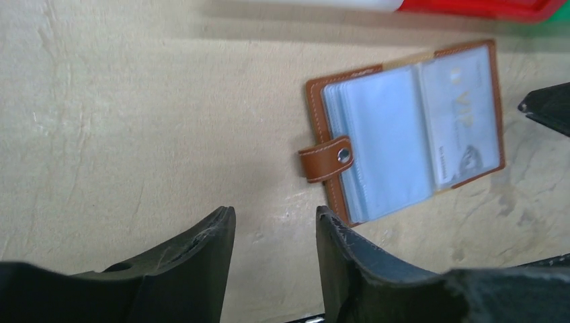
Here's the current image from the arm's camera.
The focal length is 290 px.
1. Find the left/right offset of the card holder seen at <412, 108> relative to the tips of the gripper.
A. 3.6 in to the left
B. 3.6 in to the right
B
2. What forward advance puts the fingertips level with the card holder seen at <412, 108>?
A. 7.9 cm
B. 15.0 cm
A
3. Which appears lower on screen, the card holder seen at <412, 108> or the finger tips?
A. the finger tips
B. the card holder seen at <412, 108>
A
